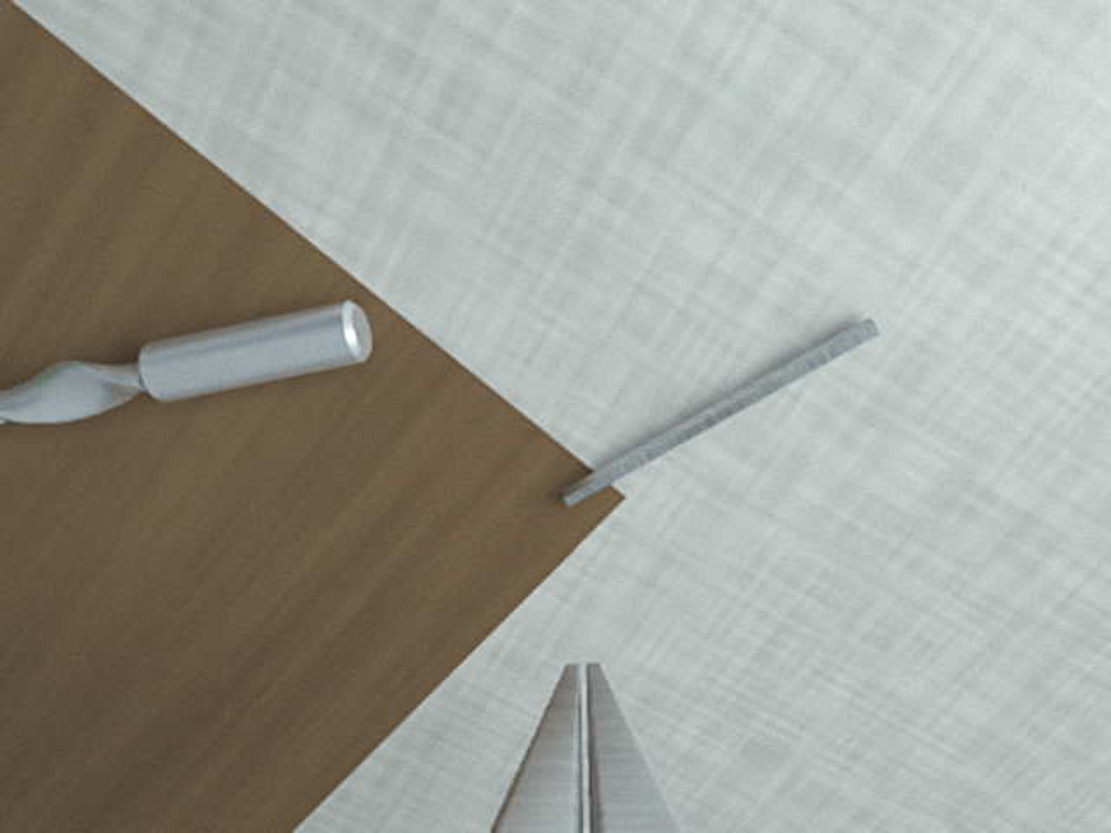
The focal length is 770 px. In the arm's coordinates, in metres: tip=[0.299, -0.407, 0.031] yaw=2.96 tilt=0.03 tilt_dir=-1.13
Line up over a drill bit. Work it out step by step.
Drill bit: pixel (197, 365)
Where the gripper would land: (584, 542)
Offset right in the picture ≈ -0.078 m
Offset up in the picture ≈ 0.049 m
Picture right, in the arm's axes = (cos(yaw), sin(yaw)) = (cos(2.96), sin(2.96)) = (-0.984, 0.181)
Picture up, in the arm's axes = (-sin(yaw), cos(yaw)) = (-0.181, -0.984)
Move = offset right × picture right + offset up × picture up = -0.078 × (-0.984, 0.181) + 0.049 × (-0.181, -0.984) = (0.068, -0.062) m
Goal = tip + move = (0.299, -0.407) + (0.068, -0.062) = (0.367, -0.469) m
Length of the move = √(0.068² + (-0.062)²) = 0.092 m
Already lined up (within 0.02 m)? 0.092 ≥ 0.02, so no
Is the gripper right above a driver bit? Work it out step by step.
Driver bit: pixel (723, 410)
Where the gripper would land: (584, 542)
Offset right in the picture ≈ 0.030 m
Offset up in the picture ≈ 0.035 m
Picture right, in the arm's axes = (cos(yaw), sin(yaw)) = (cos(2.96), sin(2.96)) = (-0.984, 0.181)
Picture up, in the arm's axes = (-sin(yaw), cos(yaw)) = (-0.181, -0.984)
Move = offset right × picture right + offset up × picture up = 0.030 × (-0.984, 0.181) + 0.035 × (-0.181, -0.984) = (-0.036, -0.029) m
Goal = tip + move = (0.299, -0.407) + (-0.036, -0.029) = (0.263, -0.436) m
Length of the move = √((-0.036)² + (-0.029)²) = 0.046 m
Lined up (within 0.02 m)? 0.046 ≥ 0.02, so no
